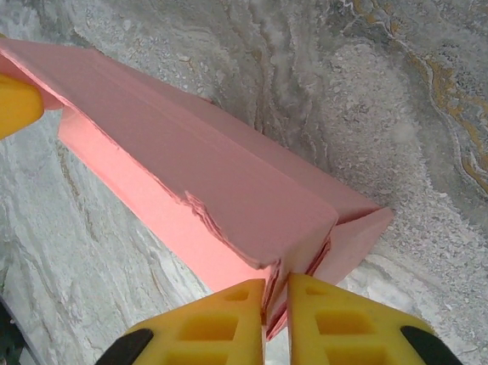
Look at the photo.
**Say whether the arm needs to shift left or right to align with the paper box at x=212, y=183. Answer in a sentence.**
Aligning the TCP with the paper box at x=212, y=183 requires a shift to the left.

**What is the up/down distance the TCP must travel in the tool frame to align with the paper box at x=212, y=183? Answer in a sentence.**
Measured in the wrist cam image, the paper box at x=212, y=183's vertical distance from the end effector's aim line is 26 mm up.

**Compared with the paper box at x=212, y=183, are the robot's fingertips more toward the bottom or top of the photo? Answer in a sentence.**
The robot's fingertips are nearer the bottom of the photo than the paper box at x=212, y=183.

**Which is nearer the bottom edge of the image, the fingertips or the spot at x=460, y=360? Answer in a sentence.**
The spot at x=460, y=360 is nearer the bottom of the image than the fingertips.

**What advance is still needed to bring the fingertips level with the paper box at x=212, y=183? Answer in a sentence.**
Only counting the approach direction, the paper box at x=212, y=183 is forward of the fingertip plane by 15 mm.

